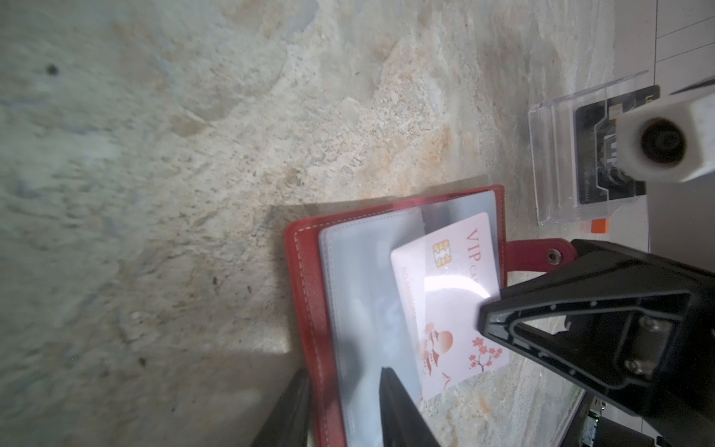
> Turned a quarter turn counterclockwise, would the red wallet sit above the black card at column 596, row 162 in the picture?
No.
> Is a rightward move in the image the correct choice for getting from the red wallet to the black card at column 596, row 162?
Yes.
> Does `assert z(the pink card at column 449, row 309) <= z(the red wallet)` pass, with z the distance along the camera's optical axis?
No.
> From the camera's view, which way should the gripper move to reach the pink card at column 449, row 309: left or right?
Right.
